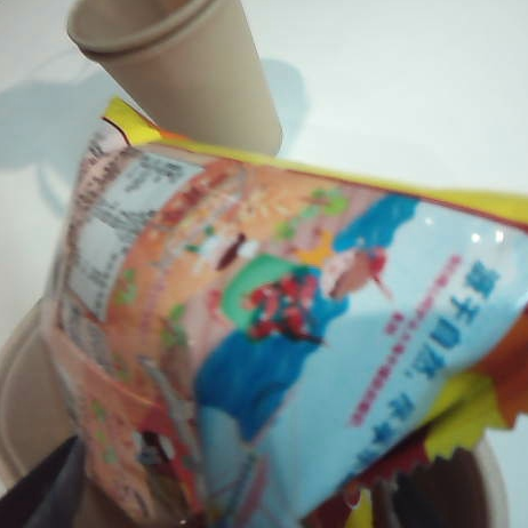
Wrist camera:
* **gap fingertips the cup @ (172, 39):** 165 millimetres
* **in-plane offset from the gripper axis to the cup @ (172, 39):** left by 35 millimetres and up by 46 millimetres
